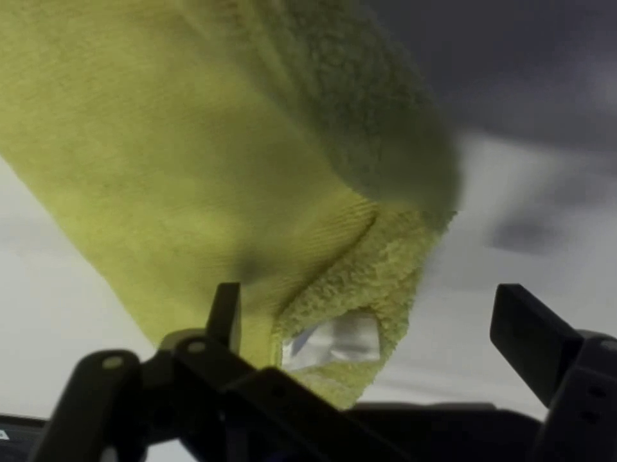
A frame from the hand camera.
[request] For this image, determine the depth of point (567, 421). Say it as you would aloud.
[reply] eight centimetres
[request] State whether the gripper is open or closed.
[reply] Open.
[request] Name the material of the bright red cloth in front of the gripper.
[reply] The cloth is yellow-green, not red; it looks like terry fabric.
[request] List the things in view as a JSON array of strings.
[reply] ["yellow-green towel", "white tag", "black gripper", "white surface"]
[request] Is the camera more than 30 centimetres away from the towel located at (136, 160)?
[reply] nope
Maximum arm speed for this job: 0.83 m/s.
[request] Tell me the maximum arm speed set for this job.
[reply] The maximum arm speed for this job is 0.83 m/s.
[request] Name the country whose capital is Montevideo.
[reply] Uruguay.
